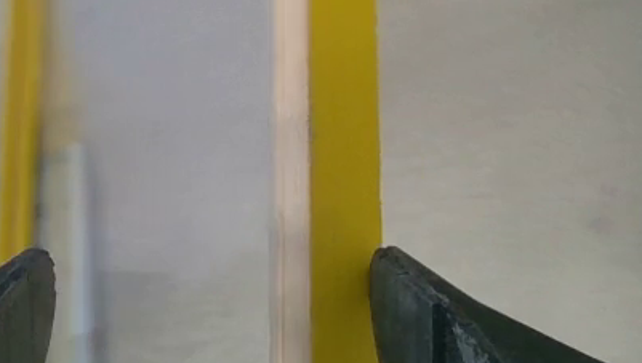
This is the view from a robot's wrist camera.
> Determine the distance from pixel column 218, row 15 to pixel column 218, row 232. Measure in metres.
0.110
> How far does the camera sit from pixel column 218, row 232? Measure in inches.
13.1
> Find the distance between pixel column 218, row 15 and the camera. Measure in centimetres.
35.0
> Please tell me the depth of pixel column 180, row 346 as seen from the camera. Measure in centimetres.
33.7
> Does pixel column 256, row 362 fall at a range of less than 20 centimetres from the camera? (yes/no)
No.
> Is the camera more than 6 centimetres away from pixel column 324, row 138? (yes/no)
Yes.
